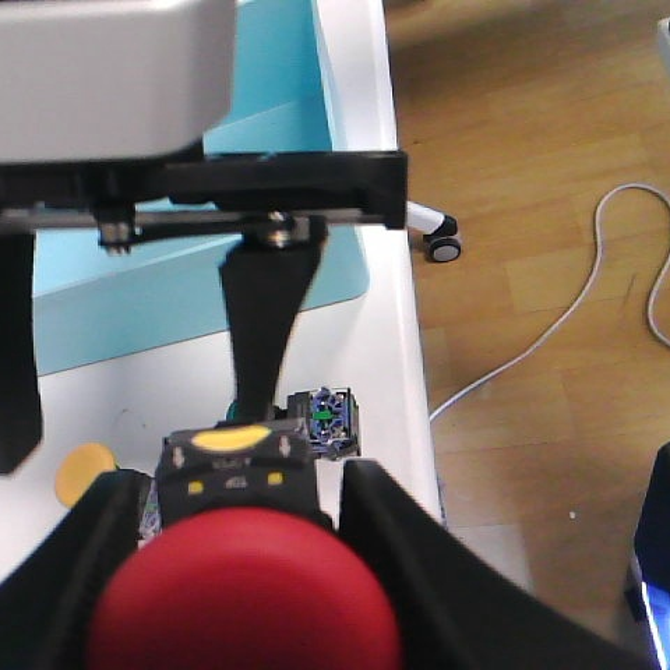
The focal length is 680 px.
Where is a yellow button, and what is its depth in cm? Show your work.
Location: (91, 459)
Edges: (56, 492), (108, 447)
Span in pixels = √((108 − 56)² + (492 − 447)²) = 69 px
Real span ≈ 3.6 cm
Distance from the camera = focal length × real span ÷ span in pixels = 680 × 3.6 ÷ 69 = 35.5 cm
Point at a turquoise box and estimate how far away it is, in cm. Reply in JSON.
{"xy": [103, 306], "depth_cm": 44.9}
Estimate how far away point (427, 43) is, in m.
1.62
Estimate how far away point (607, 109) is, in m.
1.33
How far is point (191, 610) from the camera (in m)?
0.08
